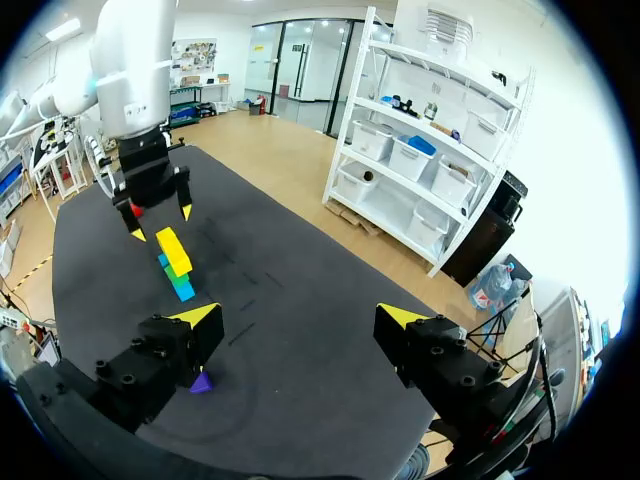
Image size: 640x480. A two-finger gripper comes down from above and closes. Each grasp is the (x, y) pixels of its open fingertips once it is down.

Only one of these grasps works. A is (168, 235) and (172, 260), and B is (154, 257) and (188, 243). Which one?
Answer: B

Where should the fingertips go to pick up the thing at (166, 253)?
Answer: [[163, 265], [188, 250]]

